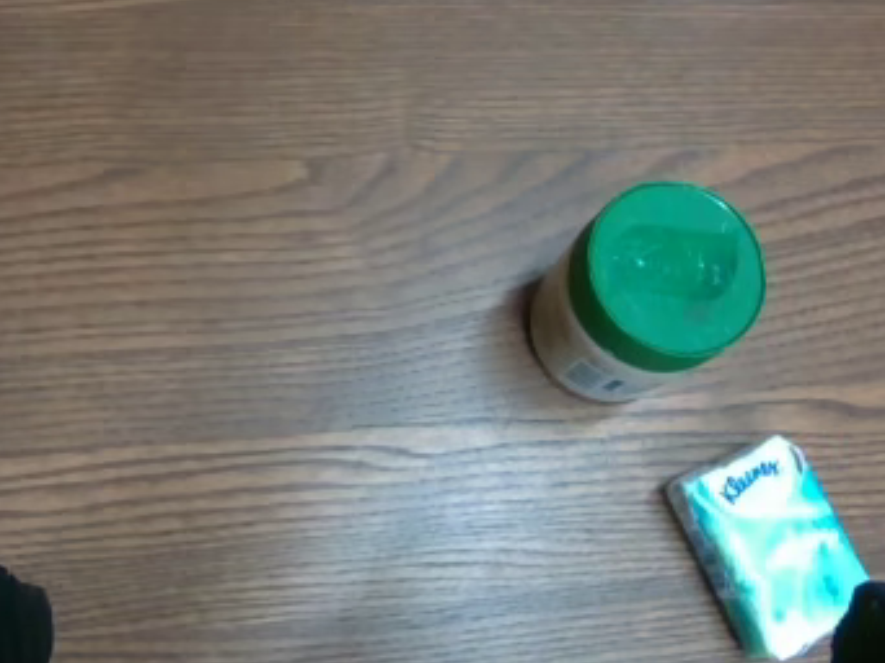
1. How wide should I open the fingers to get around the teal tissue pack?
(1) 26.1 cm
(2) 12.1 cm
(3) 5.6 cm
3
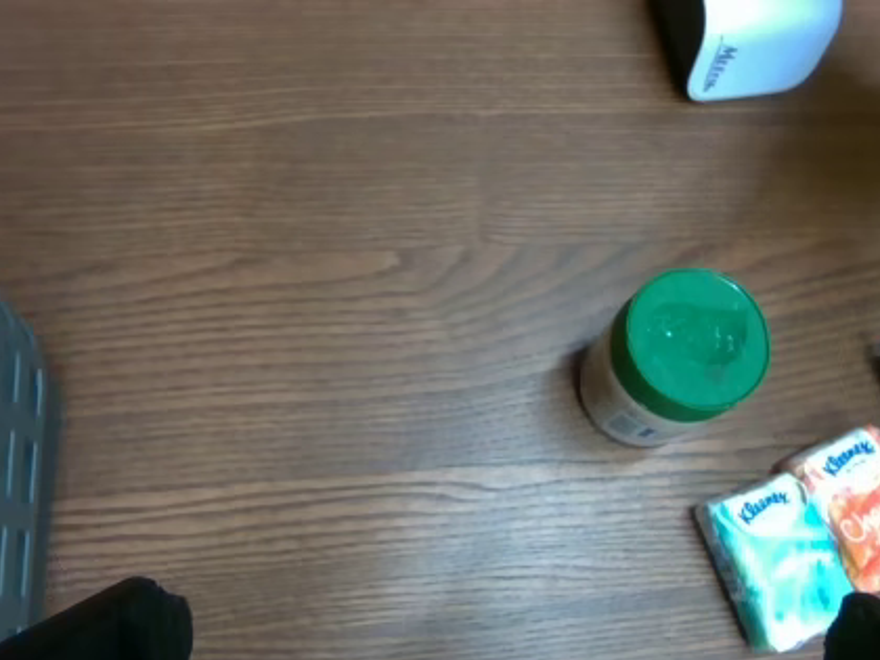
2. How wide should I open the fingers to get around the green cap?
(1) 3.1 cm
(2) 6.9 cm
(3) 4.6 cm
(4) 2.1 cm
2
